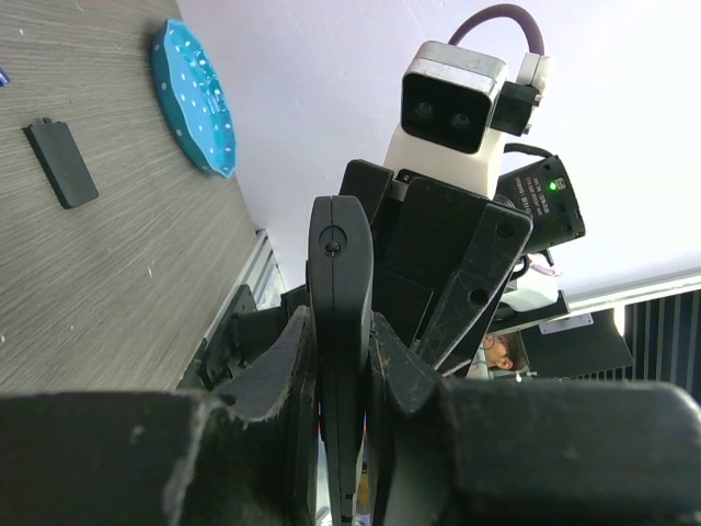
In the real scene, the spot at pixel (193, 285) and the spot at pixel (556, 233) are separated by 35 centimetres, point to point.
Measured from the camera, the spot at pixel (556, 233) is 26 centimetres away.
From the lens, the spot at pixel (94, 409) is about 3 centimetres away.
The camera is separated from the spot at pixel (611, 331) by 95 centimetres.
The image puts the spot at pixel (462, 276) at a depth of 19 centimetres.
